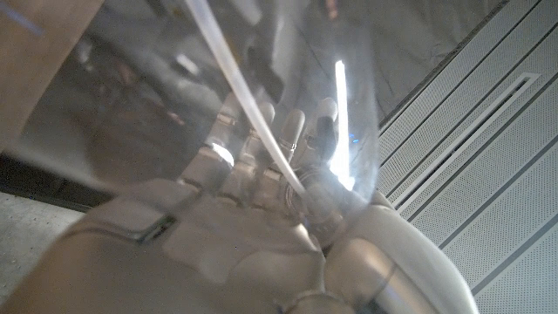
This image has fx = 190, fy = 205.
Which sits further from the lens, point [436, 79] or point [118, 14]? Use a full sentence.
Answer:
Between point [436, 79] and point [118, 14], the one that lies farther from the camera is point [436, 79].
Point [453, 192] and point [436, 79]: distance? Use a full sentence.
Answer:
The distance of point [453, 192] from point [436, 79] is about 0.78 m.
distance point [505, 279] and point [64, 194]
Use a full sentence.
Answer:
The real-world distance between point [505, 279] and point [64, 194] is approximately 1.97 m.
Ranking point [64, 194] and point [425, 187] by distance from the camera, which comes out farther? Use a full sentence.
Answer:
Between point [64, 194] and point [425, 187], the greater distance from the camera belongs to point [425, 187].
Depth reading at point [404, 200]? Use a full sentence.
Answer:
The range from the camera to point [404, 200] is 1.33 m.
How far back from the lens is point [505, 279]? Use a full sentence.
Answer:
Along the camera's viewing axis, point [505, 279] is 1.08 m out.
